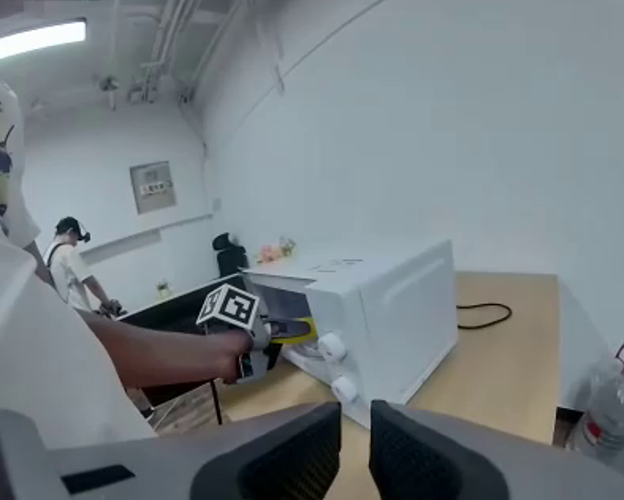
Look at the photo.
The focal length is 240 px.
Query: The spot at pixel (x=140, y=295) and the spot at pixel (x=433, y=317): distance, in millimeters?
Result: 3273 millimeters
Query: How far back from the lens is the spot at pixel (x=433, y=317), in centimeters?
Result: 36.8 centimeters
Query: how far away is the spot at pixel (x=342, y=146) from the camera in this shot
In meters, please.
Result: 1.289 meters
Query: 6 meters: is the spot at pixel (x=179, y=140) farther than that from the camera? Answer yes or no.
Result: no
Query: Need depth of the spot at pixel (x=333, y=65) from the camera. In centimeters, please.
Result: 120.7 centimeters
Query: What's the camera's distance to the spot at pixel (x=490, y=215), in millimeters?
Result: 764 millimeters
